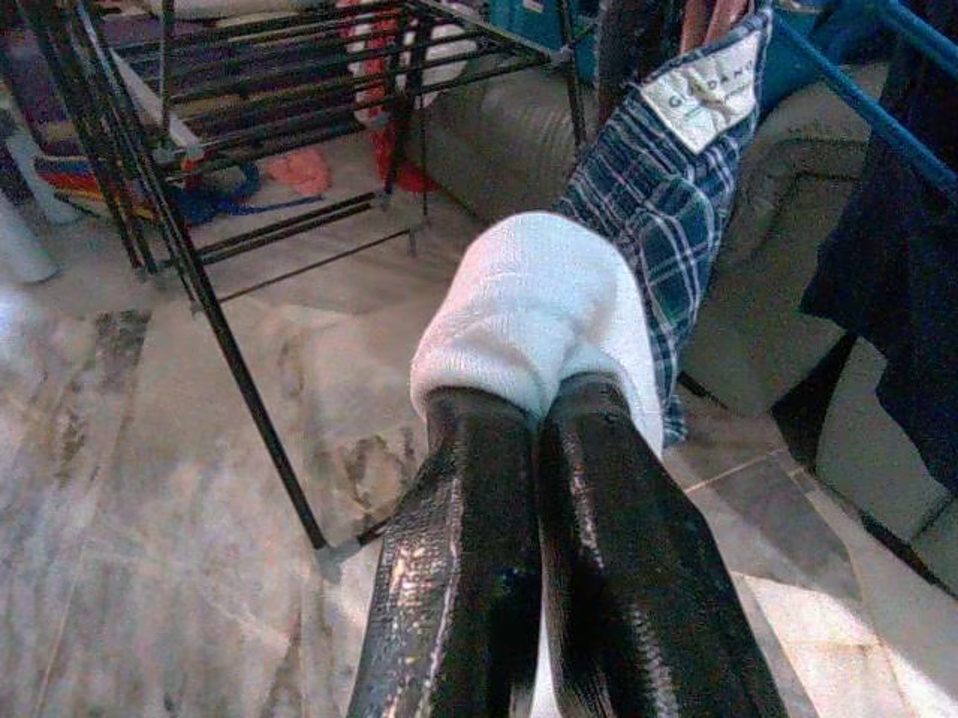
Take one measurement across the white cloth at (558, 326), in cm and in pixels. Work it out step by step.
True size ~ 3.7 cm
Opposite edges: (441, 307), (649, 341)
Apparent size = sqrt((649 - 441)**2 + (341 - 307)**2) = 211 px
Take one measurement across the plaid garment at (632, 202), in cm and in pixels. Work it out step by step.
True size ~ 8.1 cm
Opposite edges: (566, 188), (725, 224)
Apparent size = sqrt((725 - 566)**2 + (224 - 188)**2) = 163 px
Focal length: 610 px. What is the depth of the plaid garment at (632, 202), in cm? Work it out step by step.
Distance from the camera = focal length * true size / apparent size = 610 * 8.1 / 163 = 30.3 cm
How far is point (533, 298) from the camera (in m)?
0.093
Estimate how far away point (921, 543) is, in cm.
79.7
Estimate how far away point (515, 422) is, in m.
0.073
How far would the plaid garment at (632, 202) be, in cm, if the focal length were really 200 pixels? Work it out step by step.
Distance from the camera = focal length * true size / apparent size = 200 * 8.1 / 163 = 9.9 cm
